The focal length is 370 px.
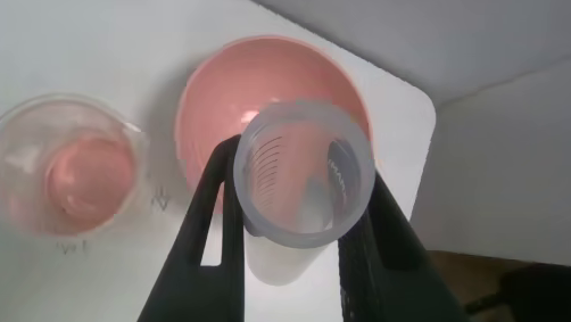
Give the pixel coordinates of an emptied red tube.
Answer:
(303, 175)

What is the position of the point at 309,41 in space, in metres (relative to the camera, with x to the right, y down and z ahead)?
(0.024, -0.120, 0.375)

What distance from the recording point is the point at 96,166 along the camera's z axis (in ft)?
0.936

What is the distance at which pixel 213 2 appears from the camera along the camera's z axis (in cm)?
34.5

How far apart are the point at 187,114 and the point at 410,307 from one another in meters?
0.216

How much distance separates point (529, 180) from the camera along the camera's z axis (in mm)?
482

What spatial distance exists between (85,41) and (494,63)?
35.5 cm

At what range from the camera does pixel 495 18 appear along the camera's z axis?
0.295 m

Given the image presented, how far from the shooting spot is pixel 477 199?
0.583 m

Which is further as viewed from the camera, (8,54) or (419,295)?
(8,54)

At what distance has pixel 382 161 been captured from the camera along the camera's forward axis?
38.4cm

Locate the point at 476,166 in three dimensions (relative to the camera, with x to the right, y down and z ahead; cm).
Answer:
(25.1, 0.8, 50.8)

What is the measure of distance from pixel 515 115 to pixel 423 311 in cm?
39.0

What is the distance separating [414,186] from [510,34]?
0.522ft

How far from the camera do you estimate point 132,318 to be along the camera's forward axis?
28.1 centimetres

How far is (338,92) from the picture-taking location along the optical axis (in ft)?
1.002

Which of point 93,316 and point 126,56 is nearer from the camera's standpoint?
point 93,316

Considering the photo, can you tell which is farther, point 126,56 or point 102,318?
point 126,56
